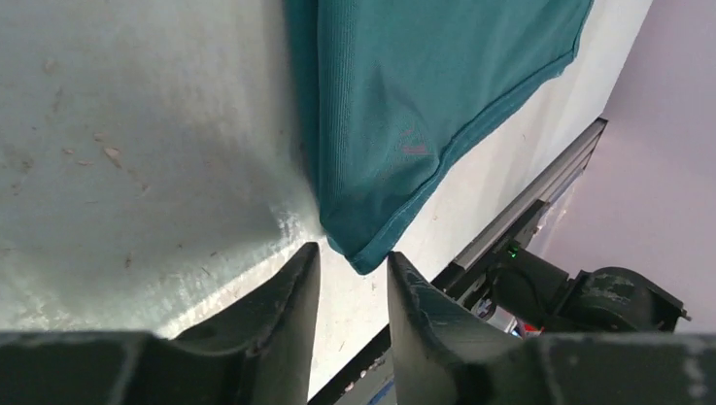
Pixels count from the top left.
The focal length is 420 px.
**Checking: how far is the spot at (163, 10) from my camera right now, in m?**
0.085 m

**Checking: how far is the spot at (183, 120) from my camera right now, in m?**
0.099 m

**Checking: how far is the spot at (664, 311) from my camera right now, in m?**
0.347 m

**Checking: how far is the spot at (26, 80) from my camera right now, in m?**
0.073 m

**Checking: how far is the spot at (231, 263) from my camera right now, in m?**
0.135 m

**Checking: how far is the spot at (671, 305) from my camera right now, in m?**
0.347 m

